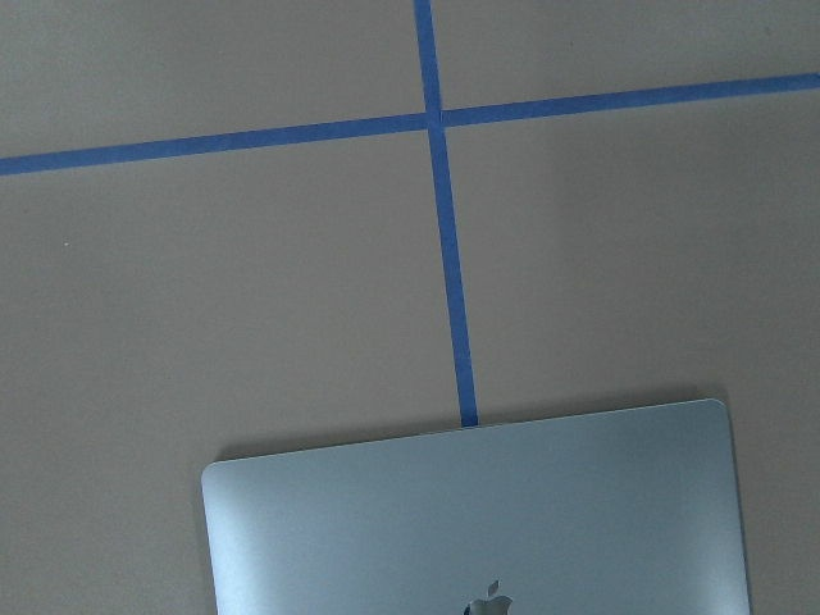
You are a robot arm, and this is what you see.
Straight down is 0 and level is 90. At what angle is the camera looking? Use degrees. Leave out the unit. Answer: 2
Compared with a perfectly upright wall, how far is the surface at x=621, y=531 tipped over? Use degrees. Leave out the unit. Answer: 89
